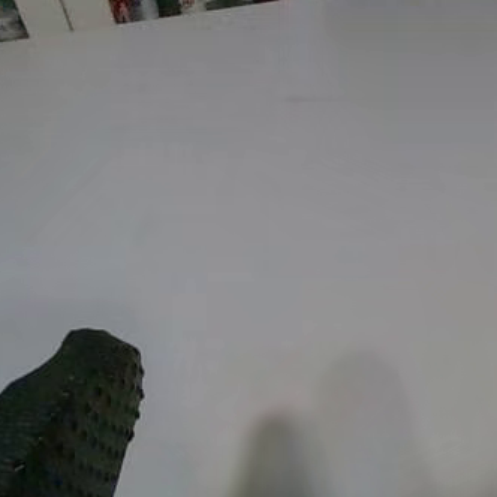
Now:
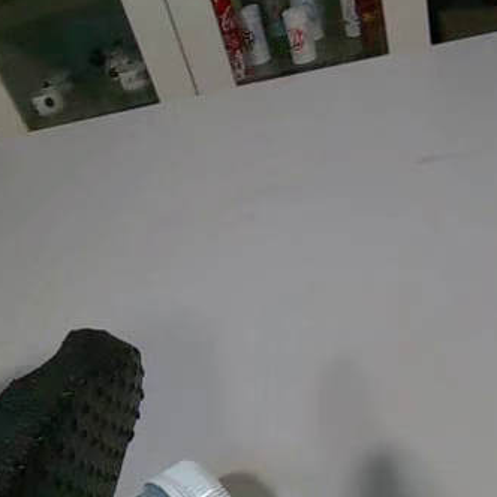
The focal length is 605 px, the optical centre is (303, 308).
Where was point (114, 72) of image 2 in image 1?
out of view
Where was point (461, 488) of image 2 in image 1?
[291, 409]
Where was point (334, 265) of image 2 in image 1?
[185, 195]
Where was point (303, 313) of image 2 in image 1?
[145, 242]
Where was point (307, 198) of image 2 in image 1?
[166, 131]
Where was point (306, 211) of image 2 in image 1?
[162, 144]
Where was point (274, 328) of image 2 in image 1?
[111, 257]
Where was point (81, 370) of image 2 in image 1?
on the gripper
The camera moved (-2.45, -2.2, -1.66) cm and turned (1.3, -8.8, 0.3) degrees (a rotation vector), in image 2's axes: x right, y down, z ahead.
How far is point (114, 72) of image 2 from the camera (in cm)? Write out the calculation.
Match in image 1: out of view, so can't triangulate
Depth by eye ≈ 101.7 cm
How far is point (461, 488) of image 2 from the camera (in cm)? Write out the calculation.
Match in image 1: (291, 409)
Lens distortion: small
Without the rotation = (291, 409) rotated by (-1.3, 8.8, -0.3) degrees = (385, 424)
Shift in x = 385 - 461 = -76 px
Pixels from centre = 385 - 303 = 82 px
Depth = (focal length * move right - pixels from centre * move ahead) / shift = (605 * (-2.45) - 82 * (-1.66)) / (-76) = (-1482.25 - (-136.12)) / (-76) = -1346.13 / (-76) = 17.7 cm
